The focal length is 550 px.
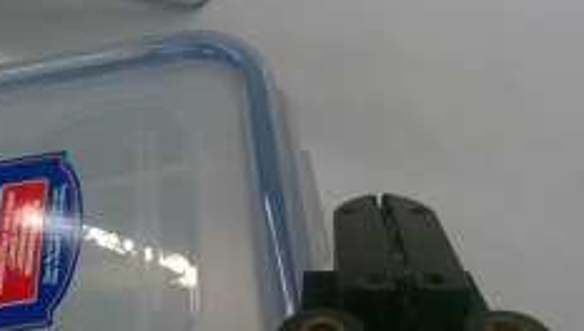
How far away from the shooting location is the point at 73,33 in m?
0.208

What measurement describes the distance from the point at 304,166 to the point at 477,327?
0.330 ft

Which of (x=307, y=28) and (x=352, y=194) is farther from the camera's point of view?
(x=307, y=28)

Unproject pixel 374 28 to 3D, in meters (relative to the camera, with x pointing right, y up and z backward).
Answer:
(0.029, 0.047, -0.192)

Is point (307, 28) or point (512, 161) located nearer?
point (512, 161)

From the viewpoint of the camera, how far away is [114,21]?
0.209 metres

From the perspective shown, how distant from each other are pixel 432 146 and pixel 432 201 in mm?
19

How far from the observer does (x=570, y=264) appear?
142 mm

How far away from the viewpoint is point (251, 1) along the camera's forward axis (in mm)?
206

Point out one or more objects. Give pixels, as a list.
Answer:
- small container [41,274]

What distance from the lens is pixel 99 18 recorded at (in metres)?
0.211

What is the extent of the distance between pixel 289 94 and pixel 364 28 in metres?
0.037

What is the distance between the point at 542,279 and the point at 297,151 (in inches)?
3.10

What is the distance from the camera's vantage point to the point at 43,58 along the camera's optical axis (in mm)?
196

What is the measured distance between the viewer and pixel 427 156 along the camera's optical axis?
0.537 feet

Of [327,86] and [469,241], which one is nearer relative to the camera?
[469,241]

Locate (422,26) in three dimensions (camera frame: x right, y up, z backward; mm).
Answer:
(46, 48, -191)

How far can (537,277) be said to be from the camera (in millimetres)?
141
